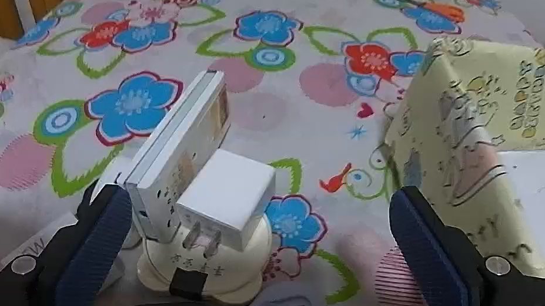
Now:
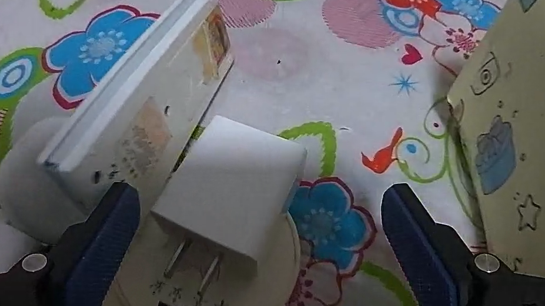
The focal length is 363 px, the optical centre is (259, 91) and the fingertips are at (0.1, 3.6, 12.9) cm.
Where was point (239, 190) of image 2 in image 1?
[232, 192]
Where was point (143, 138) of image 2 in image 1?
[181, 173]
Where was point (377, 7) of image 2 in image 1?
[343, 75]
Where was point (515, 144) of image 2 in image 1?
[421, 166]
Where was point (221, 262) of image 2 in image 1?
[219, 240]
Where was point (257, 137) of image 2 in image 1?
[244, 161]
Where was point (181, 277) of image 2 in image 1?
[192, 252]
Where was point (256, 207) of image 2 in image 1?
[242, 201]
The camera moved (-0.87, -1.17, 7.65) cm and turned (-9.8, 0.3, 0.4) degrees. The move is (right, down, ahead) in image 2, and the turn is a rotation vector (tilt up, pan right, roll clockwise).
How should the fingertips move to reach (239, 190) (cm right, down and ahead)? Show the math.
Match in image 1: (232, 192)
Lens distortion: small
Corrected for the turn = (232, 192) rotated by (9.8, -0.3, -0.4) degrees = (231, 128)
Disparity in y = 128 - 190 = -62 px
Pixels from centre = 128 - 91 = 37 px
Depth = (focal length * move down - pixels from centre * move ahead) / disparity = (363 * (-1.17) - 37 * 7.65) / (-62) = (-424.71 - 283.05) / (-62) = -707.76 / (-62) = 11.4 cm
Right of the camera = (x - centre x) * depth / focal length = (239 - 259) * 11.4 / 363 = -0.6 cm
Down from the camera = (y - centre y) * depth / focal length = (190 - 91) * 11.4 / 363 = 3.1 cm
From the fingertips = (right, down, depth) - fingertips = (-0.6, 3.1, 11.4) - (0.1, 3.6, 12.9) = (-0.7, -0.5, -1.5) cm
Is that point where the fingertips would close? yes
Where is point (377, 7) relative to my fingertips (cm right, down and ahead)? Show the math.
Match in image 1: (343, 75)
Lens distortion: too large to triangulate
Depth: about 24.5 cm
Right of the camera: about 8.4 cm
Down from the camera: about -6.1 cm
From the fingertips = (right, down, depth) - fingertips = (8.4, -6.1, 24.5) - (0.1, 3.6, 12.9) = (8.3, -9.7, 11.6) cm
Is that point where the fingertips would close? no
